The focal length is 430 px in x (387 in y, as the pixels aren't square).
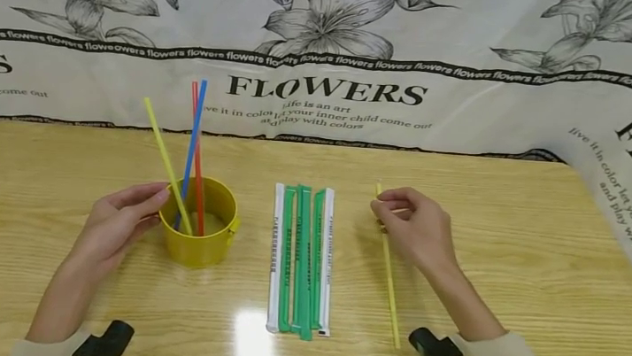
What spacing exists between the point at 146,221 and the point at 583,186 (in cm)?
71.1

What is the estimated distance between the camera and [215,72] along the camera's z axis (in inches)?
22.98

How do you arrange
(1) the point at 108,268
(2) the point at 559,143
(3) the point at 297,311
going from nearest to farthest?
(1) the point at 108,268 → (3) the point at 297,311 → (2) the point at 559,143

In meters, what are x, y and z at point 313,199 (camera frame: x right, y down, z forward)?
(-0.005, 0.036, 0.676)

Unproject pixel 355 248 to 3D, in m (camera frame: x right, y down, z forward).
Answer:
(0.053, 0.110, 0.648)

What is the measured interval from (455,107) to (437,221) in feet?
0.801

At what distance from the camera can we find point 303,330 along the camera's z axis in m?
0.566

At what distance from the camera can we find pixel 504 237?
2.397 ft

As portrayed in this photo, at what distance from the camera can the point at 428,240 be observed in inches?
20.82

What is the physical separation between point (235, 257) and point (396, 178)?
11.76 inches

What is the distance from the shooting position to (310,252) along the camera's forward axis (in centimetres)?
62.4

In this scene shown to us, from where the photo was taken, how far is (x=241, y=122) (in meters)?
0.683

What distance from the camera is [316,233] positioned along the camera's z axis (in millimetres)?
646

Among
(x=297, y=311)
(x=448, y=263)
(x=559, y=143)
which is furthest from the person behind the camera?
(x=559, y=143)

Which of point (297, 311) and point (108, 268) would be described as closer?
point (108, 268)

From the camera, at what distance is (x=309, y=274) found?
607 mm

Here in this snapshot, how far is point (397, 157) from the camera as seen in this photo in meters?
0.761

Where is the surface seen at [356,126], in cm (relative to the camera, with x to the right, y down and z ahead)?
(6.4, -9.4, 71.6)

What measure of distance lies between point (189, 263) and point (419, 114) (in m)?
0.425

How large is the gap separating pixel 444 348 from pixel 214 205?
32.6 cm

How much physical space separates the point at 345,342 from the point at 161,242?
27.2 cm
